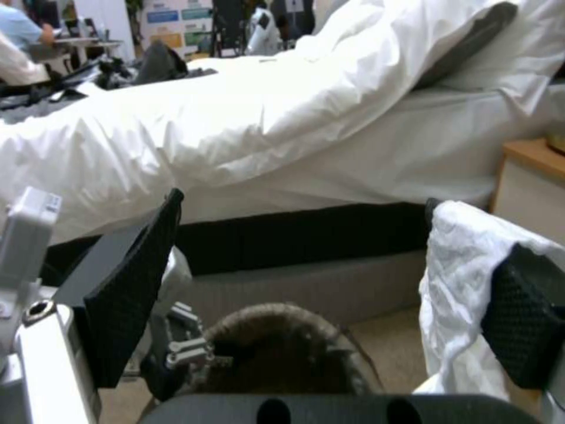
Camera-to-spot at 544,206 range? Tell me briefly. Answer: The spot at 544,206 sits 24.4 in from the camera.
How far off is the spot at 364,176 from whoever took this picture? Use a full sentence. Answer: From where the picture was taken, the spot at 364,176 is about 28.1 in away.
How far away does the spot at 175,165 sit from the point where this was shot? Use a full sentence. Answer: In this image, the depth of the spot at 175,165 is roughly 24.4 in.
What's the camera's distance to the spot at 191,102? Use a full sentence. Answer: The camera sees the spot at 191,102 at a depth of 25.3 in.
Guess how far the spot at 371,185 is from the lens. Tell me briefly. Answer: The spot at 371,185 sits 28.4 in from the camera.
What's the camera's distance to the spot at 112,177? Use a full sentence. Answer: Looking through the camera, the spot at 112,177 is about 24.2 in away.
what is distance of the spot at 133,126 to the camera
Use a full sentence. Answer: The spot at 133,126 lies at roughly 24.5 in from the camera.
